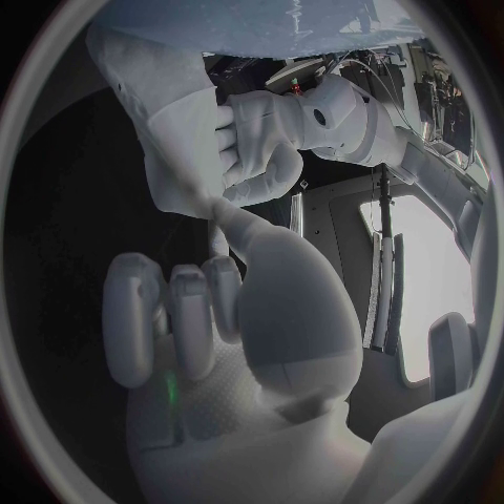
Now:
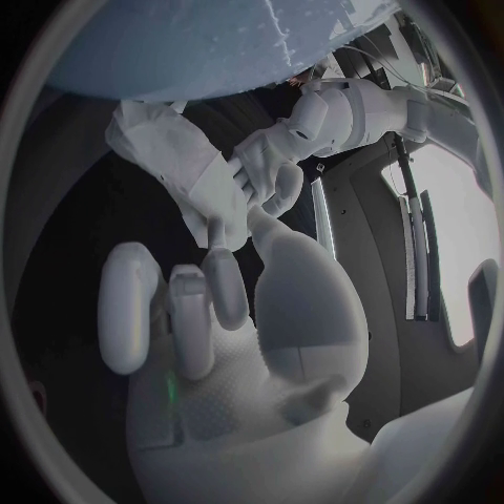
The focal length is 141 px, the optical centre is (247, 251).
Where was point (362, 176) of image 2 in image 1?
[342, 205]
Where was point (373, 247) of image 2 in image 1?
[339, 272]
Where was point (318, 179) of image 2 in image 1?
[299, 194]
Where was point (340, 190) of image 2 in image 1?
[318, 211]
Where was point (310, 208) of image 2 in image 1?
[286, 219]
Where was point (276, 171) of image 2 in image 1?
[272, 148]
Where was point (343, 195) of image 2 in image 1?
[320, 217]
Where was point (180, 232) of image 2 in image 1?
[151, 198]
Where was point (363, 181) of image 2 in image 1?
[342, 209]
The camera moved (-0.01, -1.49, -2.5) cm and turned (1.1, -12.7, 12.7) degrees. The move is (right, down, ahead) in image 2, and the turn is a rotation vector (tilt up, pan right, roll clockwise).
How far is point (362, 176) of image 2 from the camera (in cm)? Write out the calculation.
Same point in image 1: (342, 205)
Lens distortion: too large to triangulate
Estimated depth ≈ 157.4 cm
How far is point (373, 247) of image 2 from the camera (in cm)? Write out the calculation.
Same point in image 1: (339, 272)
Lens distortion: too large to triangulate
Estimated depth ≈ 112.4 cm
